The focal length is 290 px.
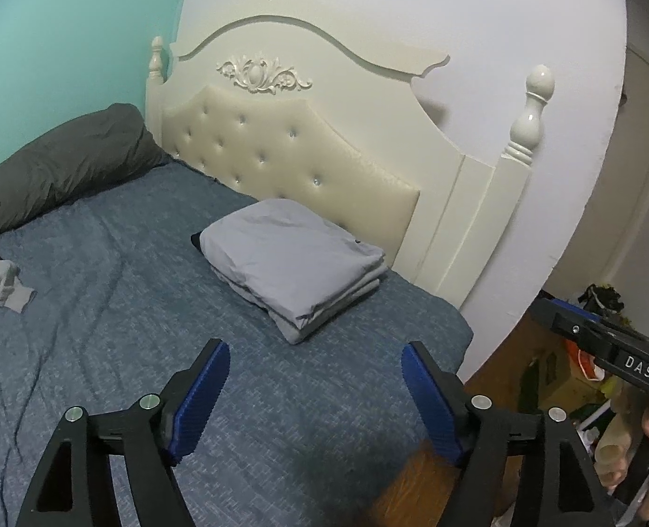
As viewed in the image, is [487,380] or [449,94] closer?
[449,94]

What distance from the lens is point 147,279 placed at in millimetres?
561

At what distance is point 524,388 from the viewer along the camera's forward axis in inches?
39.72

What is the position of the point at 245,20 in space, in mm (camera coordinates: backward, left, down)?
(-592, 222, -708)

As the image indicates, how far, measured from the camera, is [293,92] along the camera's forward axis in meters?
0.645

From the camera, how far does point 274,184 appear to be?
796 mm

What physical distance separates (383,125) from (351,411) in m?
0.571

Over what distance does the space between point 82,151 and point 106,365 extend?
0.755 m

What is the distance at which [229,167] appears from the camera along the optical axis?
0.861m

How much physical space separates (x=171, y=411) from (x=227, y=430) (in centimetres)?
37.0

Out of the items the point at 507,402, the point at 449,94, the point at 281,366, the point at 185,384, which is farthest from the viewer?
the point at 507,402

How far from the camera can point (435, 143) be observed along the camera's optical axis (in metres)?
0.536

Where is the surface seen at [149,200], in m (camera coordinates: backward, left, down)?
(-0.787, 0.561, -0.202)

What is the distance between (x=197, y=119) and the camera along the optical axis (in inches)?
33.08

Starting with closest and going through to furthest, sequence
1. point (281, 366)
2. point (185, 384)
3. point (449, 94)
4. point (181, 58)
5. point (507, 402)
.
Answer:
point (185, 384)
point (281, 366)
point (449, 94)
point (181, 58)
point (507, 402)

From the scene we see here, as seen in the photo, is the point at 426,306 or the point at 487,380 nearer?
the point at 426,306

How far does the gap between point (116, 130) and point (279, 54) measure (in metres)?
0.635

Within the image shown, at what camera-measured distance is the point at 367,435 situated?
389 mm

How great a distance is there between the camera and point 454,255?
2.021 feet

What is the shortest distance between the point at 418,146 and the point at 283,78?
15.51 inches

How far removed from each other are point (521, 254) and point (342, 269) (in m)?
0.439

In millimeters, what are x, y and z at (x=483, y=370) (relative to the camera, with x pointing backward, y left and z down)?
(-1107, -730, 488)

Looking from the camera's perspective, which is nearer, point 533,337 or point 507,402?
point 507,402
